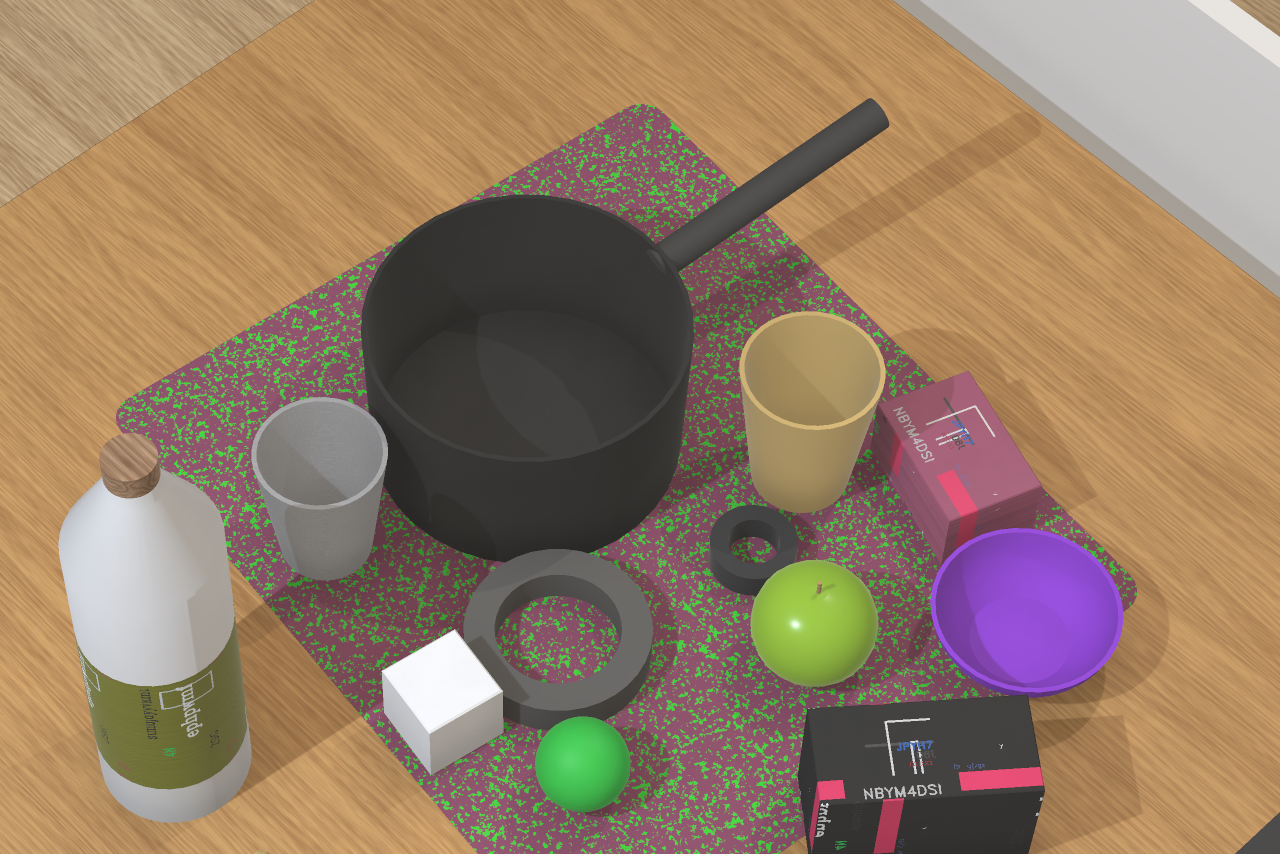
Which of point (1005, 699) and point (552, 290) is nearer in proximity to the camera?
point (1005, 699)

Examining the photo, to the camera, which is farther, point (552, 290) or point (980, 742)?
point (552, 290)

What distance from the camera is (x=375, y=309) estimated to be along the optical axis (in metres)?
2.085

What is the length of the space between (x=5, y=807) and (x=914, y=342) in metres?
0.646

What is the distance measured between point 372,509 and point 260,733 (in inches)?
5.81

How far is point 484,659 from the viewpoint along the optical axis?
202.6cm

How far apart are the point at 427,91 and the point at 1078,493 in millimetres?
524

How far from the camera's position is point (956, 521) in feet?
6.781

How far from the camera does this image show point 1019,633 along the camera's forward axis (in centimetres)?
207.2

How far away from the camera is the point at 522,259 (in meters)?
2.158

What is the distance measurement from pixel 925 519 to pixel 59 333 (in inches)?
22.18

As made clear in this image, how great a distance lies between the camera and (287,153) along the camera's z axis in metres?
2.274

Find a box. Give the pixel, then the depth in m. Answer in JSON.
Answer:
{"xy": [921, 777], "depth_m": 1.927}

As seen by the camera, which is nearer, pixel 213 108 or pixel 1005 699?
pixel 1005 699

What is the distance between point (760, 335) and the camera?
2.067m

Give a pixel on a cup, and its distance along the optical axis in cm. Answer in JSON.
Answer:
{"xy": [813, 391], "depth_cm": 212.3}

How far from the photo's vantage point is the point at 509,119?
229.6 cm

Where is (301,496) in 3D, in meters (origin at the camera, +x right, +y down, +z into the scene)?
(-0.207, 0.043, 2.097)

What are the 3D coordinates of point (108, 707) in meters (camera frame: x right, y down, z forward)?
(-0.294, 0.155, 1.893)
